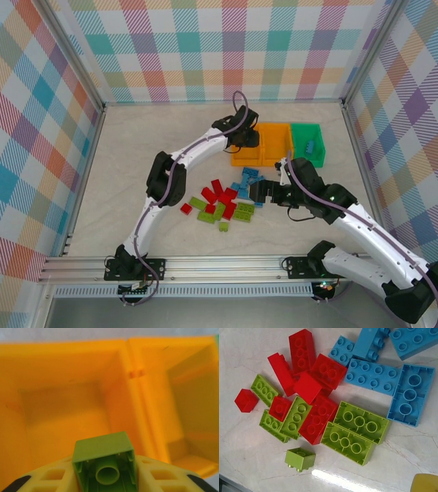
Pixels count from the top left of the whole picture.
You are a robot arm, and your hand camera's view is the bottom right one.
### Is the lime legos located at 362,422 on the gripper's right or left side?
Right

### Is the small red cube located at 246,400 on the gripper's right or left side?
Left

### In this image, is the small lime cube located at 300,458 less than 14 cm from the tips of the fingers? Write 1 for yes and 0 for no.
0

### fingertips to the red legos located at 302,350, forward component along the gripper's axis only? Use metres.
Approximately 0.244 m

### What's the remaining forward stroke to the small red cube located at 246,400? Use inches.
Approximately 10.5 in

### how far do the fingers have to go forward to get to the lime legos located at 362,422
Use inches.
Approximately 6.1 in

